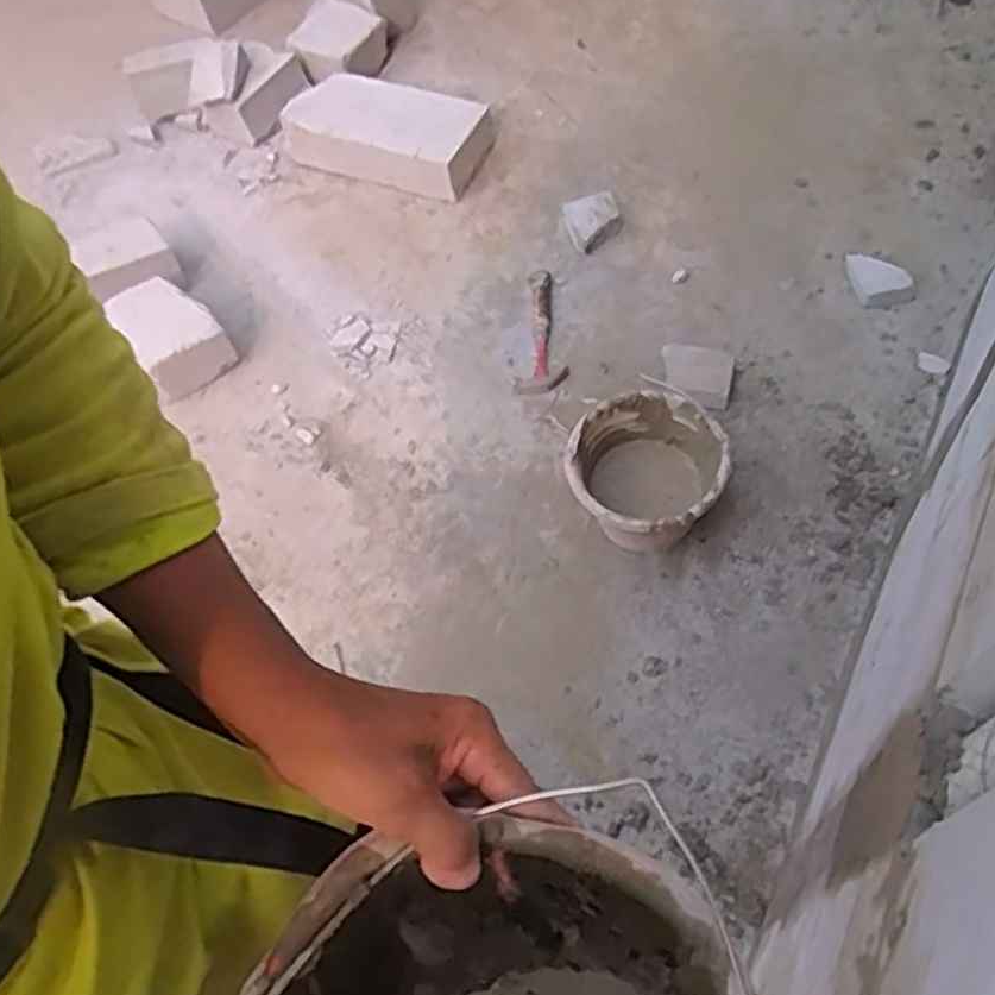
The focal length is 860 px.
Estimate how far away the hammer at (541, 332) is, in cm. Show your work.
Opposite edges: (548, 271), (529, 395)
Actual size across the line of sight ≈ 23.4 cm
Apparent size = √((548 - 529)² + (395 - 271)²) = 125 px
Distance from the camera = focal length × actual size / apparent size = 860 × 23.4 / 125 = 161.0 cm
